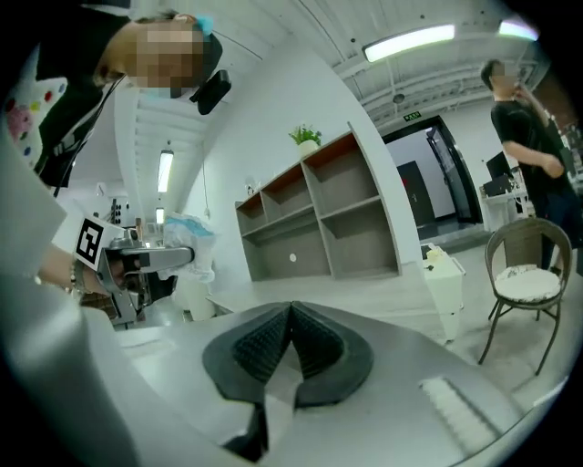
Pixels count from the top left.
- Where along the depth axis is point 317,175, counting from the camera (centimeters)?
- Approximately 66.3 cm
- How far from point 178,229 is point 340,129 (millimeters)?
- Approximately 760 mm
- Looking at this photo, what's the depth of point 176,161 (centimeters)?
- Approximately 200.3 cm
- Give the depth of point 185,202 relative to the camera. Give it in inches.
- Approximately 108.9 in
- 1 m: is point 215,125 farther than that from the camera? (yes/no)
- Yes
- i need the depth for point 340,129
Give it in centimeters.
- Approximately 56.9 cm
